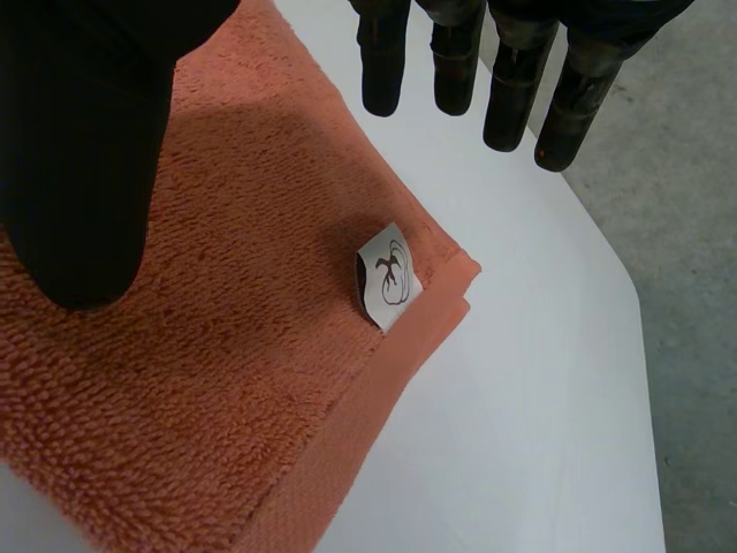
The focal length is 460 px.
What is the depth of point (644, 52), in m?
0.516
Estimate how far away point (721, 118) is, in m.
0.511
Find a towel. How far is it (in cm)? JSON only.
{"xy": [209, 347], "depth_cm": 11.8}
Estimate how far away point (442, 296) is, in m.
0.211
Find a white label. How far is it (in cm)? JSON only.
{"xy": [386, 278], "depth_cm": 17.9}
